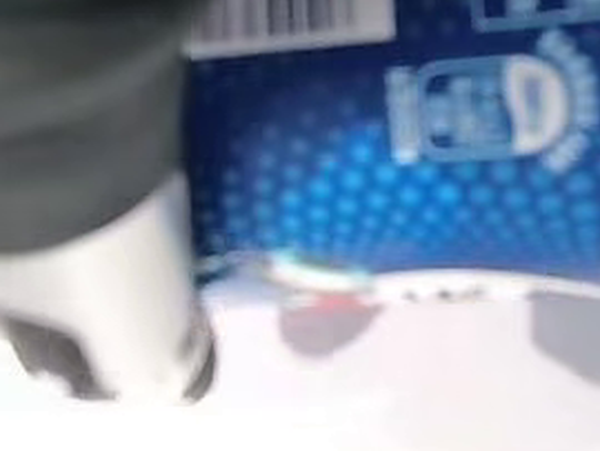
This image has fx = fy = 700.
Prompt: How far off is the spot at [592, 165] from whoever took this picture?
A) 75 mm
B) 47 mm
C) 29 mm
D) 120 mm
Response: A)

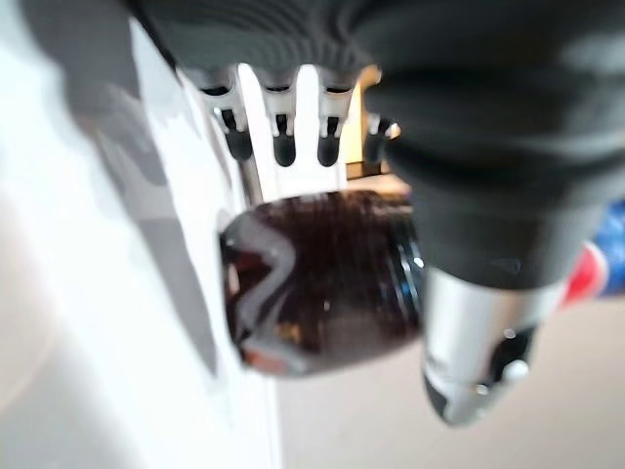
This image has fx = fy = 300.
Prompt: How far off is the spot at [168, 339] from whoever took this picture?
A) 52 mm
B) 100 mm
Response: B)

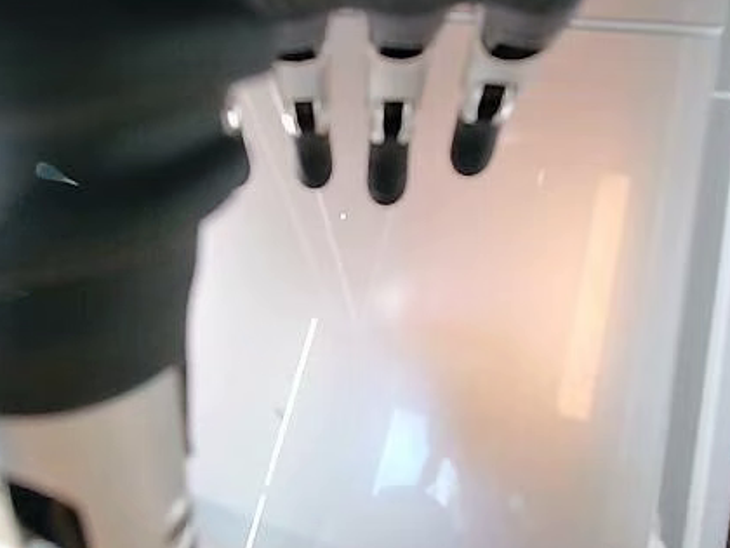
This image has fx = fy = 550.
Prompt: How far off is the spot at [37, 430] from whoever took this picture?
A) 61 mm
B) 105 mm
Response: A)

